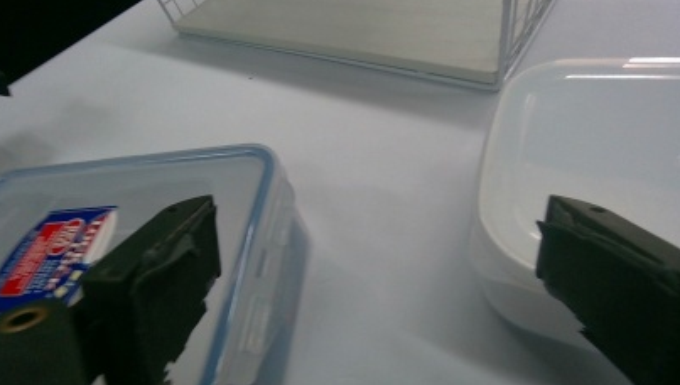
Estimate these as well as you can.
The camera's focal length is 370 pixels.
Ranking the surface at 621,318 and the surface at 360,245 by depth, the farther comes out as the surface at 360,245.
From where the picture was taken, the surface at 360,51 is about 0.300 metres away.
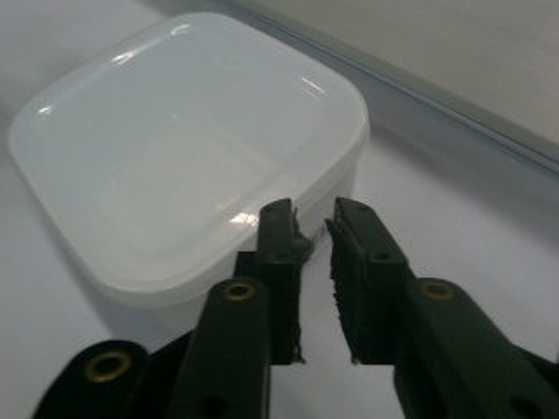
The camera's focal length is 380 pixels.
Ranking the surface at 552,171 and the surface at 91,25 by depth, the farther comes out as the surface at 91,25.
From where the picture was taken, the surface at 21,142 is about 0.144 metres away.
